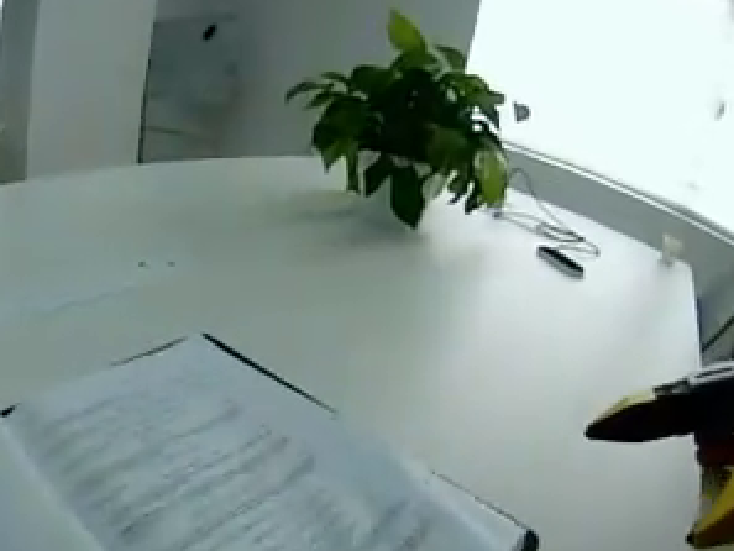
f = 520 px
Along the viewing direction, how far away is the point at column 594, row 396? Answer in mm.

491

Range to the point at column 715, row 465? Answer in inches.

10

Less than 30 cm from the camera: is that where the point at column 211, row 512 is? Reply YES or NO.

YES

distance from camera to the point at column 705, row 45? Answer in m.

1.86

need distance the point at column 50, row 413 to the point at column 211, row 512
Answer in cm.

14

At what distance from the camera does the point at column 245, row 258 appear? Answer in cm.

64

